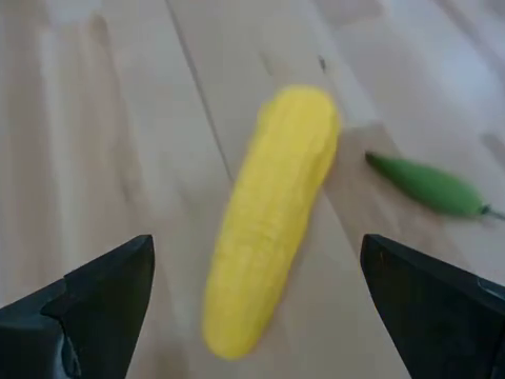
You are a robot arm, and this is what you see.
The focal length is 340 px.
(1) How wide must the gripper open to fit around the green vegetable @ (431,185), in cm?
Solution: About 1.8 cm.
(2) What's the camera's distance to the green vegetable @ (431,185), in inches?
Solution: About 6.2 in.
